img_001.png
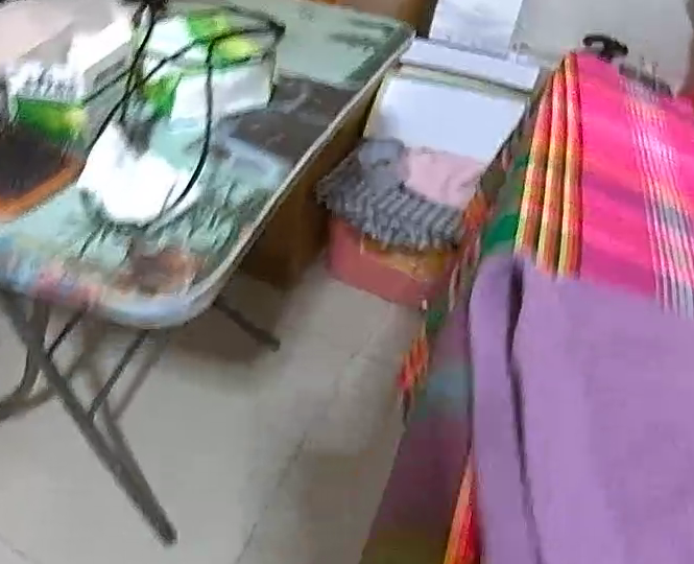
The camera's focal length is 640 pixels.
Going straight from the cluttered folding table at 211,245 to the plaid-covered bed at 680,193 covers 12.1 inches.
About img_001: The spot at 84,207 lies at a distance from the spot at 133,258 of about 2.9 inches.
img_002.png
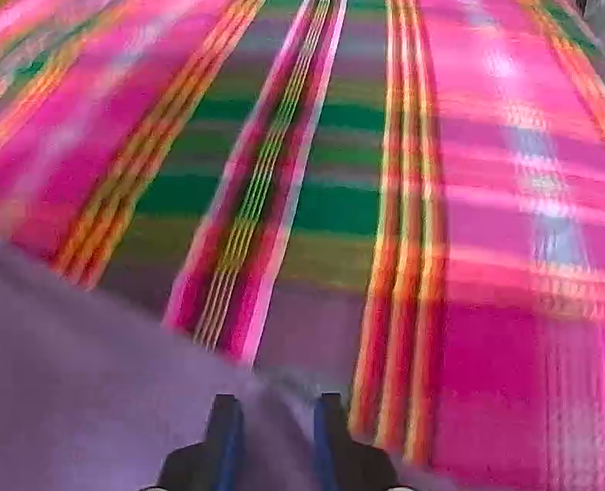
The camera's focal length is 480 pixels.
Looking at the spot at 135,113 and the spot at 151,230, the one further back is the spot at 135,113.
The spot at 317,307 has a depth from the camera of 6.7 inches.
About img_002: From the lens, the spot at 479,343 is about 6.2 inches away.
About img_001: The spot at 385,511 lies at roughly 7.3 inches from the camera.
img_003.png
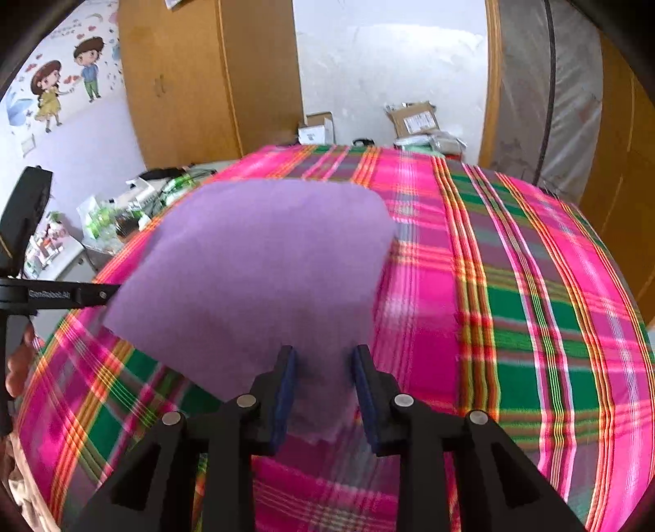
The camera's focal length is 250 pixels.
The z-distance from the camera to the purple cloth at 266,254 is 6.3 inches.
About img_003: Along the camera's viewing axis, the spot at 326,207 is 7.5 inches out.
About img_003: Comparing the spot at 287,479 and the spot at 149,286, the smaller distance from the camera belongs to the spot at 287,479.
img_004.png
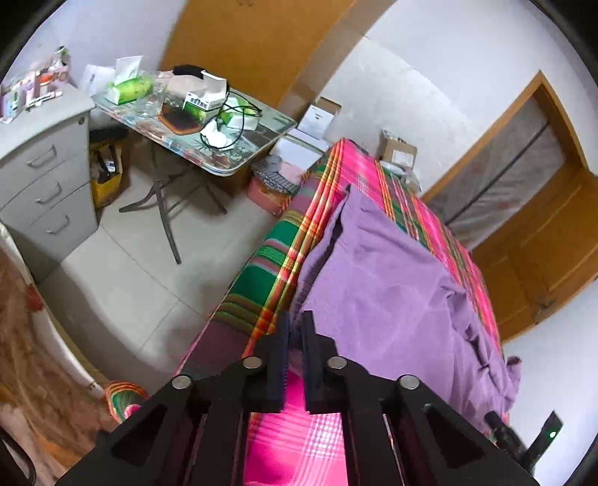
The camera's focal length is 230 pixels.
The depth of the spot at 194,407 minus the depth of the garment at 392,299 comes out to -6.6 inches.
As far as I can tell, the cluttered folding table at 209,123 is 18.6 inches from the camera.
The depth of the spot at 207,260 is 38.0 inches.
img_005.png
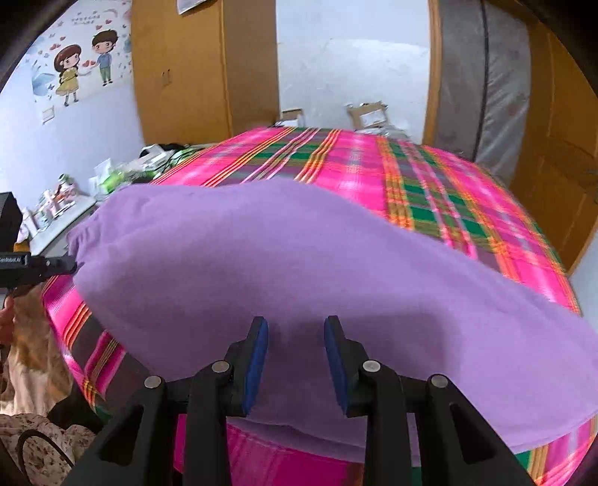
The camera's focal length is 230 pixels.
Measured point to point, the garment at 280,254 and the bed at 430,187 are 11.4 inches apart.
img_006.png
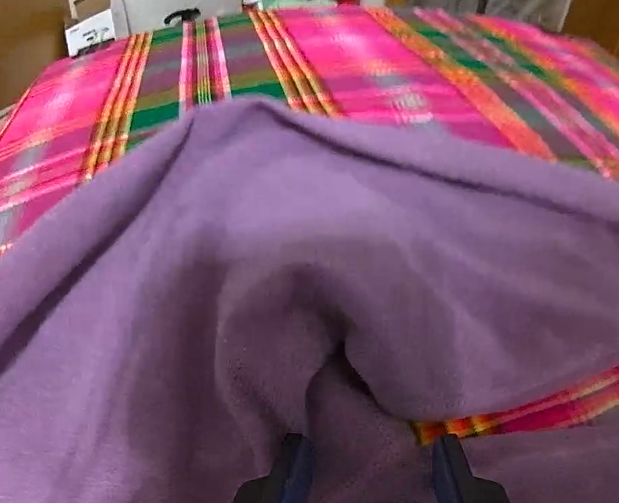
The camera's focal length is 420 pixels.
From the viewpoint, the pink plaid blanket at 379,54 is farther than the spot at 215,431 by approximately 8.6 inches.
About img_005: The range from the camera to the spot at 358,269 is 6.2 inches.
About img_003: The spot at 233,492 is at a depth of 1.6 inches.
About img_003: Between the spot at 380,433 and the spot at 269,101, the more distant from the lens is the spot at 269,101.
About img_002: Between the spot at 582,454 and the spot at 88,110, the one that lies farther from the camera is the spot at 88,110.
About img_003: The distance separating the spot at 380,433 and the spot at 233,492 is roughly 1.8 inches.
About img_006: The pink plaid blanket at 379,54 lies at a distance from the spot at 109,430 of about 13.6 inches.
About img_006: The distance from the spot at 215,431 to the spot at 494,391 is 3.8 inches.
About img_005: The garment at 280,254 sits 6.7 inches from the camera.
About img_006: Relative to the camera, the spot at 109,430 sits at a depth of 4.9 inches.
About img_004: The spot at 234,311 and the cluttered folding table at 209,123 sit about 20.0 inches from each other.
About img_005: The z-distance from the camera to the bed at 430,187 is 12.2 inches.
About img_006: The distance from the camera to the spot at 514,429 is 5.0 inches.
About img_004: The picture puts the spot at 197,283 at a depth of 34.7 inches.
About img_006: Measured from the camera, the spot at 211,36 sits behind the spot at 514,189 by 7.6 inches.
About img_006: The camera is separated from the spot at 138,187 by 7.3 inches.
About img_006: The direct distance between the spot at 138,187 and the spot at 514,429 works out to 7.5 inches.
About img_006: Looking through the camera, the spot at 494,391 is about 5.0 inches away.
